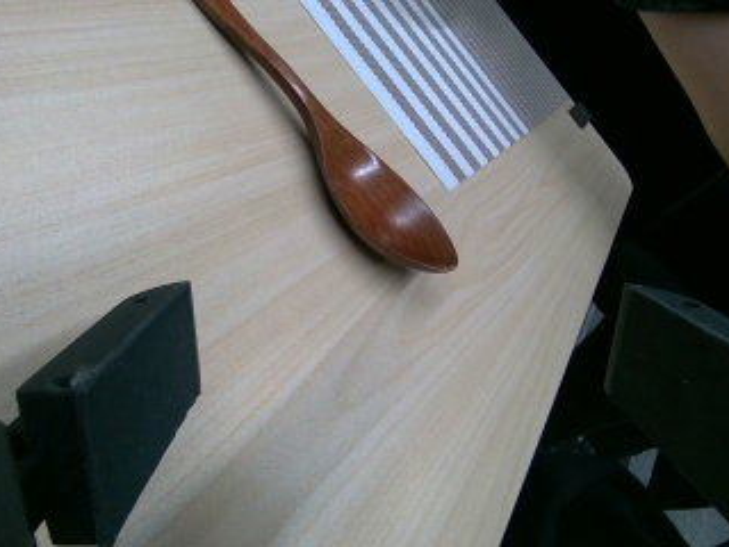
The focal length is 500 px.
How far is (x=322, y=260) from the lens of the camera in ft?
0.550

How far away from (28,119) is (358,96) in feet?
0.468

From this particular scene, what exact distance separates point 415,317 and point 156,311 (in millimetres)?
118

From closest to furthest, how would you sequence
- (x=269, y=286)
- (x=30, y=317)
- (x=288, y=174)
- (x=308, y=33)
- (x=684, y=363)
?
(x=684, y=363), (x=30, y=317), (x=269, y=286), (x=288, y=174), (x=308, y=33)

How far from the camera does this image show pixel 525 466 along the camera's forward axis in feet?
0.597

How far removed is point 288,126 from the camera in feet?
0.623

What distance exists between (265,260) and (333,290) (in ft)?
0.083

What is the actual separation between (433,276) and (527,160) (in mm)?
167

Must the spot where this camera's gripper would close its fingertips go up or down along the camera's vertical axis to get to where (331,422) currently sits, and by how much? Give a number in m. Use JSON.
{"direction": "down", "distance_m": 0.035}

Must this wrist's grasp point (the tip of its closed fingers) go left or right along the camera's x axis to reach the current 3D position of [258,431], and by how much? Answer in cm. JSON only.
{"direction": "left", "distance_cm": 3.6}

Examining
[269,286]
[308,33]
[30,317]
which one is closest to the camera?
[30,317]

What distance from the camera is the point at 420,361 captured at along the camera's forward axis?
17.4 centimetres

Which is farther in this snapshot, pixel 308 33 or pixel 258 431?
pixel 308 33

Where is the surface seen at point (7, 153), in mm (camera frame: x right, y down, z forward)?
(-87, -29, 118)

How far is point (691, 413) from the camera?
7.8cm

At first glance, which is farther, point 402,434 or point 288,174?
point 288,174

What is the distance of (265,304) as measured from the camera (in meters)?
0.145

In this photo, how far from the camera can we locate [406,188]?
196mm

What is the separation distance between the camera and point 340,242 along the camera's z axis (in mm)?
177

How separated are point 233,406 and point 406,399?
0.198ft

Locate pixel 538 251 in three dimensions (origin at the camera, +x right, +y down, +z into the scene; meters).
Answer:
(0.096, -0.012, 0.275)

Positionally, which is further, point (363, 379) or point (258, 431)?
point (363, 379)

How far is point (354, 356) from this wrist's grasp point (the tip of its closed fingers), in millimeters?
48

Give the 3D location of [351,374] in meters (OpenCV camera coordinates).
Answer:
(-0.004, 0.031, 0.153)

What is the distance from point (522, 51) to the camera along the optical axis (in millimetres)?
452

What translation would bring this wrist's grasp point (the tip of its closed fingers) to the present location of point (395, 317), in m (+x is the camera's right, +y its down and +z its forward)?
(0.002, 0.008, 0.063)

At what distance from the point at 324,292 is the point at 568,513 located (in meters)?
0.177
